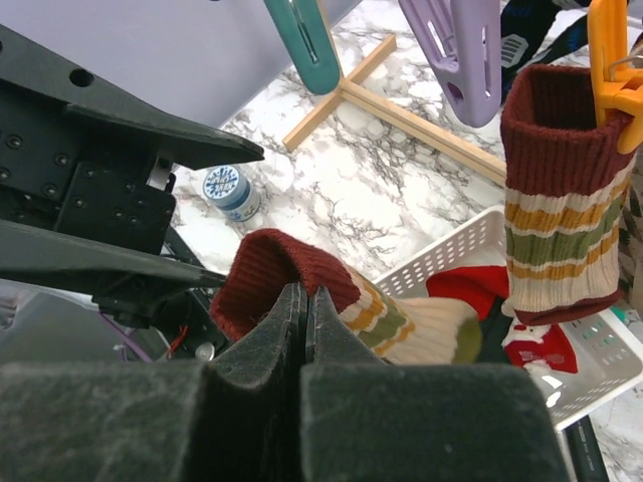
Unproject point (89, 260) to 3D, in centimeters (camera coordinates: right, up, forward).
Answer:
(-9.0, -0.6, 14.9)

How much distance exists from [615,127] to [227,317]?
0.157 meters

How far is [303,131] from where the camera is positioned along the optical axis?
659mm

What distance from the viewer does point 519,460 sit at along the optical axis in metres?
0.028

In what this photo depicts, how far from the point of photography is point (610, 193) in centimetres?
17.2

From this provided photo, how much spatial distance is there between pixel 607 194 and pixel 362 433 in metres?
0.188

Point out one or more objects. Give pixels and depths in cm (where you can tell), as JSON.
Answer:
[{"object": "orange clip", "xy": [618, 70], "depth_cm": 13.1}, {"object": "striped sock", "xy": [402, 321]}, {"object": "matching sock", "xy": [563, 201], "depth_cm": 17.4}, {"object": "white basket", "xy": [452, 261], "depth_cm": 49.0}, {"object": "blue-white cap", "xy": [229, 192], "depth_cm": 58.0}]

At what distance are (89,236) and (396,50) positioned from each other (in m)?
0.655

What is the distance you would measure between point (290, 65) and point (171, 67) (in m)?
0.223

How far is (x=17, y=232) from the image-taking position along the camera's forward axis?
0.487 feet

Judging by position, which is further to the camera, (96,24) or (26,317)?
(26,317)

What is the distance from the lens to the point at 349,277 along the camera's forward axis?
162 mm

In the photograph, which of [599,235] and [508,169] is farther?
[599,235]

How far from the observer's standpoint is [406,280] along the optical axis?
47.0 cm

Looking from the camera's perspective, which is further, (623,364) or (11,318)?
(11,318)

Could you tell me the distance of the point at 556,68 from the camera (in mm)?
166

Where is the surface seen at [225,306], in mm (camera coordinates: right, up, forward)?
(-39, -24, 153)

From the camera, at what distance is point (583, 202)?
0.559ft
